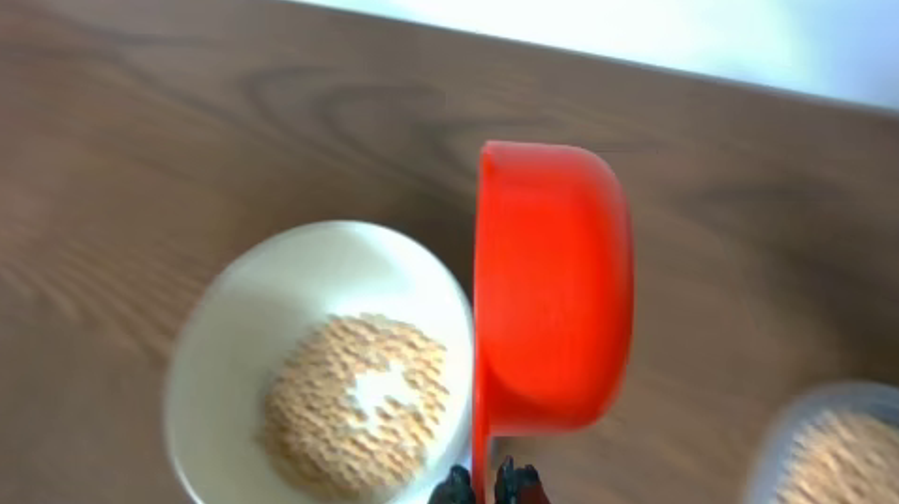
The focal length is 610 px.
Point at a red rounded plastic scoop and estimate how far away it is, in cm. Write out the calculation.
Position in the image: (553, 305)
Edge pixels: (474, 323), (630, 325)
Size in the image = √((630 − 474)² + (325 − 323)²) = 156 px
Physical size ≈ 2.6 cm
Distance = focal length × physical size / size in the image = 610 × 2.6 / 156 = 10.2 cm
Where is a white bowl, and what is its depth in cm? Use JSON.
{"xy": [331, 267], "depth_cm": 36.0}
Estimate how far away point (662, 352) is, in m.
0.373
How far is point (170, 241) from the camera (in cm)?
49.9
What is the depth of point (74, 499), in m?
0.427
